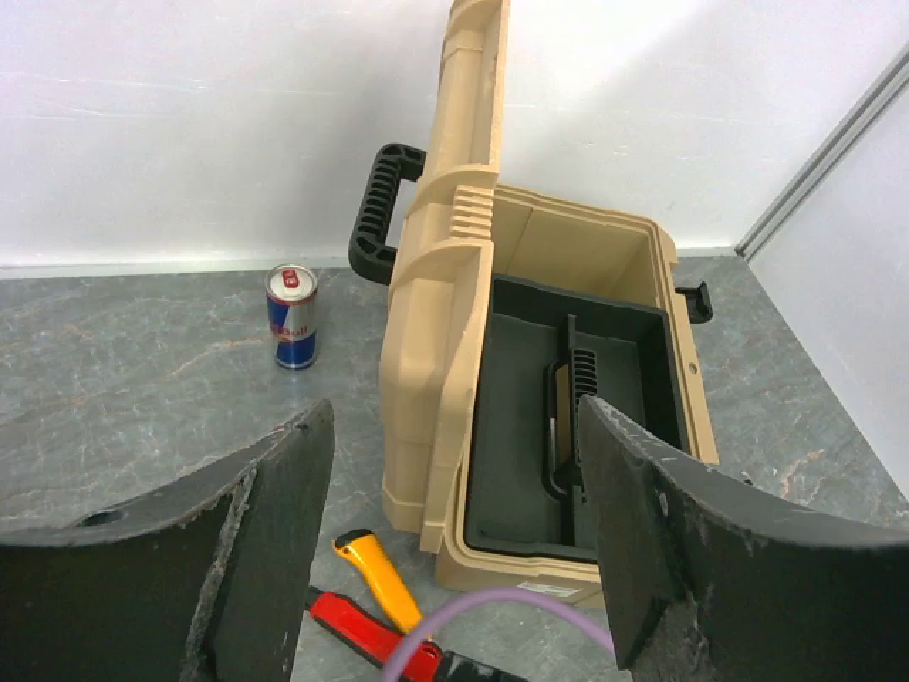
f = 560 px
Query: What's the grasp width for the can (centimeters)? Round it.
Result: around 5cm
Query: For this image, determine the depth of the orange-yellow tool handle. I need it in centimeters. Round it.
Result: around 54cm
